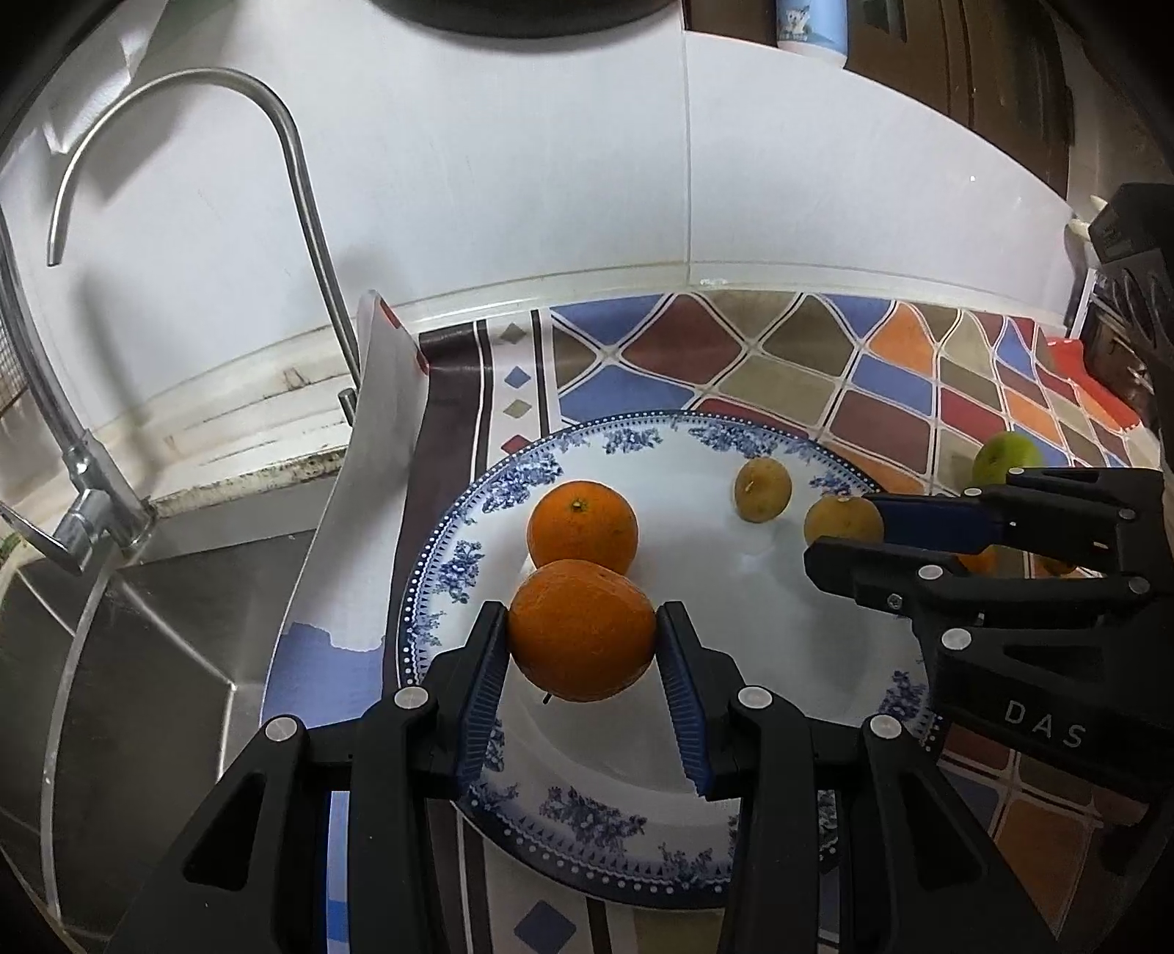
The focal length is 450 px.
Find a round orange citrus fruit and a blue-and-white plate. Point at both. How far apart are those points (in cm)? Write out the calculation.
Round orange citrus fruit: at (580, 624), depth: about 10.3 cm
Blue-and-white plate: at (585, 793), depth: about 11.3 cm
Offset in the image plane: about 5.8 cm
Depth offset = 11.3 - 10.3 = 1.0 cm
Total distance = sqrt(offset in the image plane^2 + depth offset^2) = sqrt(5.8^2 + 1.0^2) = 5.9 cm
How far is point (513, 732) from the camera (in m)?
0.129
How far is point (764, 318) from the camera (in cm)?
30.0
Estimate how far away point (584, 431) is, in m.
0.232
